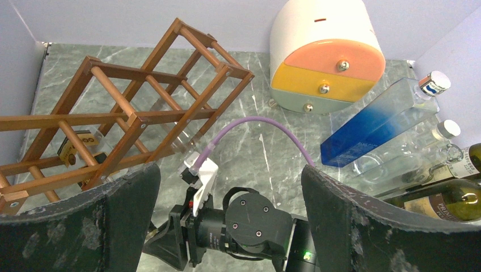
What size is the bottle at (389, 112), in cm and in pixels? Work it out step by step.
Actual size ≈ 30.8 cm
Edge pixels: (320, 152), (448, 79)
Size in pixels = √((448 − 320)² + (152 − 79)²) = 147 px
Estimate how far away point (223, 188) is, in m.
0.536
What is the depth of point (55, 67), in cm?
58.2
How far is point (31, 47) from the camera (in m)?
0.588
